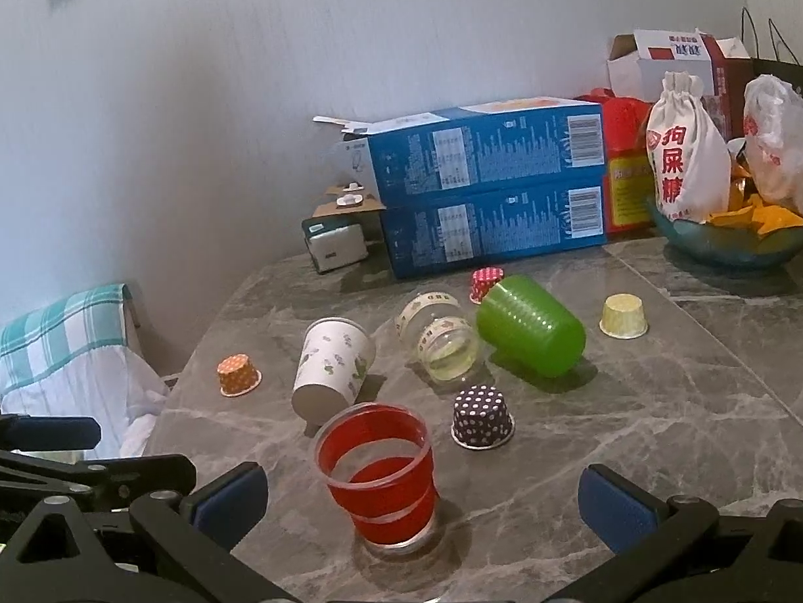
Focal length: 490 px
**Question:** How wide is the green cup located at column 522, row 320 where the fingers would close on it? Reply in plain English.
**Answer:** Something like 6.3 cm.

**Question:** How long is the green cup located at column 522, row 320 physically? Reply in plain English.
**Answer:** It comes to about 10.0 cm.

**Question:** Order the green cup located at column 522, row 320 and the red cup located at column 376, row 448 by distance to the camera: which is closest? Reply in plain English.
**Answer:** The red cup is in front.

